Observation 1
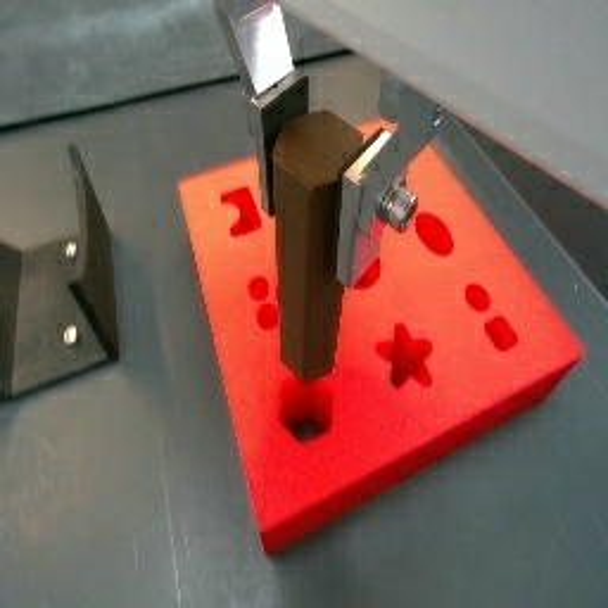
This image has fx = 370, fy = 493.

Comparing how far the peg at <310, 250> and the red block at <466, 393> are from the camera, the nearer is the peg.
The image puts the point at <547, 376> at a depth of 9.4 inches.
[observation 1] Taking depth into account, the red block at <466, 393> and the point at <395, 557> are 3.5 inches apart.
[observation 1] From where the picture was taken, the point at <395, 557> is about 9.1 inches away.
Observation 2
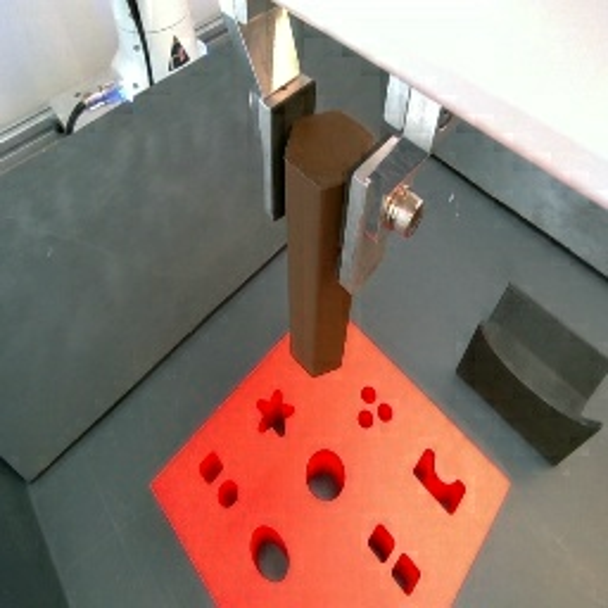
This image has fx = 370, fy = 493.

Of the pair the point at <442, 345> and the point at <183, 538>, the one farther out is the point at <442, 345>.
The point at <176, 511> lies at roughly 12.6 inches from the camera.
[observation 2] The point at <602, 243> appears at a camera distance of 18.5 inches.
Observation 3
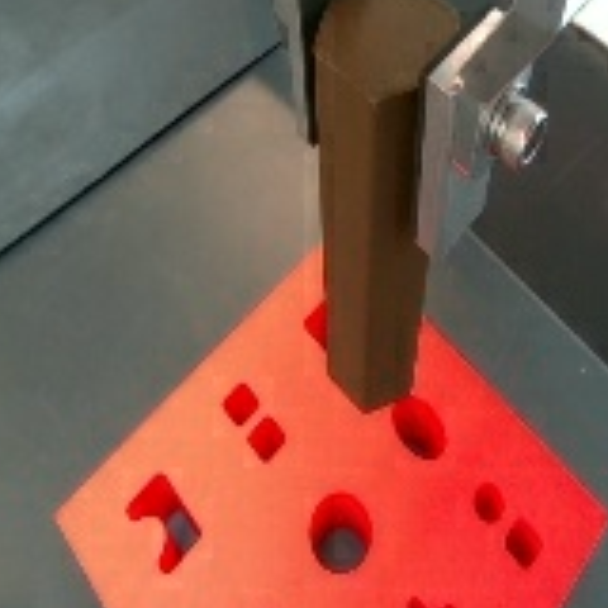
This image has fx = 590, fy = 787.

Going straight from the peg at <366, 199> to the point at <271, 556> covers 9.4 inches.
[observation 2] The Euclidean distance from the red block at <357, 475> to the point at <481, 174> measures 16.4 inches.
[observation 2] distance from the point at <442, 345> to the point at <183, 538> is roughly 12.7 inches
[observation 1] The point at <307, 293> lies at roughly 5.8 inches from the camera.
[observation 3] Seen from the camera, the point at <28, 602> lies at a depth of 15.0 inches.
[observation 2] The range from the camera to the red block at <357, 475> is 13.0 inches.
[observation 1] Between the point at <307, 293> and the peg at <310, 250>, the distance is 0.7 inches.
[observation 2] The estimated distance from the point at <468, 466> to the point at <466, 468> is 0.1 inches.
